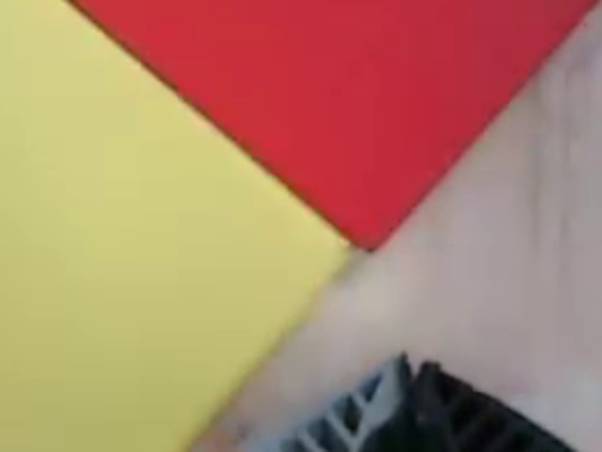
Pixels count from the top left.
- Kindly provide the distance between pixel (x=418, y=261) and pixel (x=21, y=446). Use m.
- About 0.049 m
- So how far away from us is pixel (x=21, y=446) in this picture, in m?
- About 0.125 m
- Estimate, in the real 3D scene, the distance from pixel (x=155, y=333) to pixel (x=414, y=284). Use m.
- About 0.030 m
